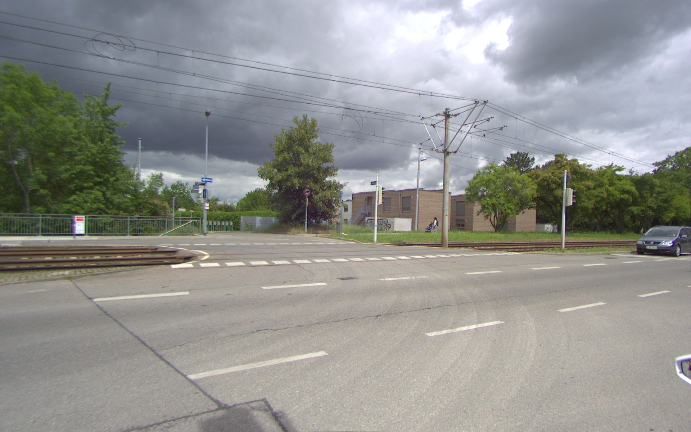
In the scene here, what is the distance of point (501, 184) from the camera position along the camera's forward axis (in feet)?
112

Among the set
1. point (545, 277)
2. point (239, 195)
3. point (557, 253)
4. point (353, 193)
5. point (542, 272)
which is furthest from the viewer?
point (239, 195)

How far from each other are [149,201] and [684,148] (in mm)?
97020

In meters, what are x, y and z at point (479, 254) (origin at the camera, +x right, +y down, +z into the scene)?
(5.30, 1.40, 14.24)

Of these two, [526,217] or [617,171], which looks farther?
[526,217]

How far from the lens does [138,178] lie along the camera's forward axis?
25064 millimetres

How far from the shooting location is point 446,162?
19.6 m

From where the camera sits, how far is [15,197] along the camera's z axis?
21.3 metres

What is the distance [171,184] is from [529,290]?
239 feet

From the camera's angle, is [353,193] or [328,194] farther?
[353,193]

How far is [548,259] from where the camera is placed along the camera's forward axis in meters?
13.6

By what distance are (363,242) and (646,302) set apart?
13179mm

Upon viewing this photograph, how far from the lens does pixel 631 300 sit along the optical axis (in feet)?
22.4

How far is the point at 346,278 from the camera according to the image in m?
8.68

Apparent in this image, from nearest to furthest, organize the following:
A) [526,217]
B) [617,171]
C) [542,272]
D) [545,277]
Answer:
[545,277] < [542,272] < [617,171] < [526,217]

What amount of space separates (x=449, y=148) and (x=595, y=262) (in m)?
9.16

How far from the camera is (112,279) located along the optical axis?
24.5 feet

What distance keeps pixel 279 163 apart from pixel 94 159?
1272 centimetres

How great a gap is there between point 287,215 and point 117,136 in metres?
13.7

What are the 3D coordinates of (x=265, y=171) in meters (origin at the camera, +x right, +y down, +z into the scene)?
(-6.71, -3.72, 28.85)

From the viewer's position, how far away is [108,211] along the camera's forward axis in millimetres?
21484

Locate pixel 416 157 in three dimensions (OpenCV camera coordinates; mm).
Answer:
(7214, -6211, 37265)

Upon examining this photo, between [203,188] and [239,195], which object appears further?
[239,195]
